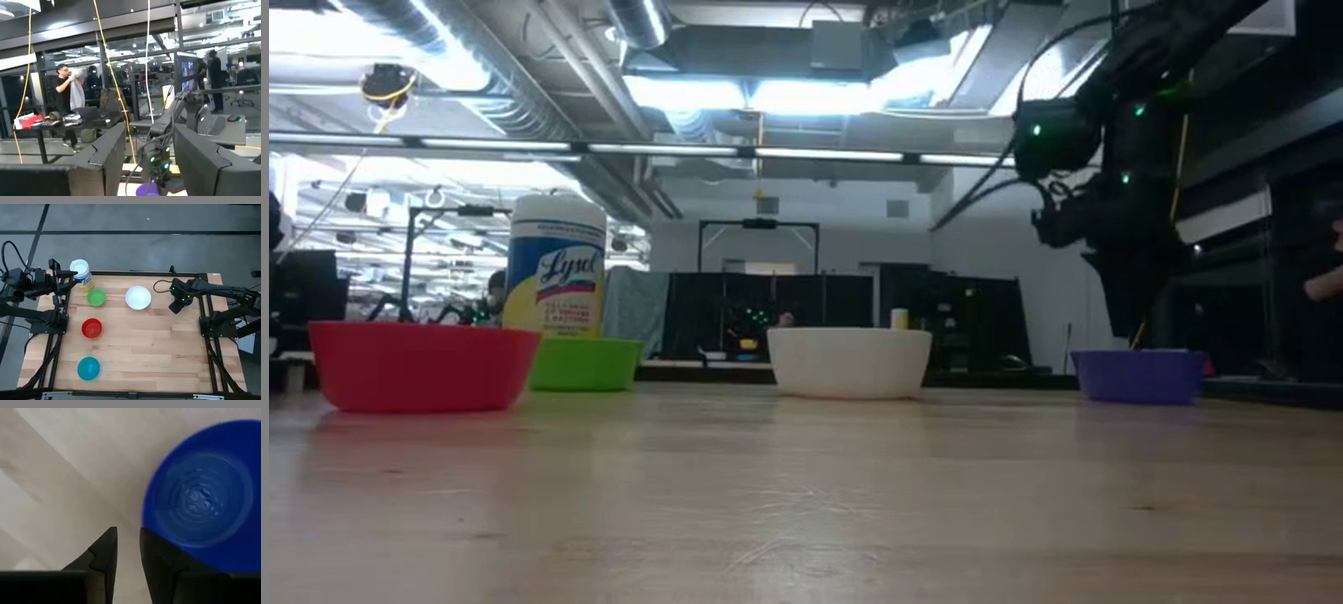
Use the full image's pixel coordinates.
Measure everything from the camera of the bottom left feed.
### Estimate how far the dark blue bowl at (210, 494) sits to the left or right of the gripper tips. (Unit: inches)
My estimate is 3.0 in to the right.

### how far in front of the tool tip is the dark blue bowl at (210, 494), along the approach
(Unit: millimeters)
Close to 57 mm.

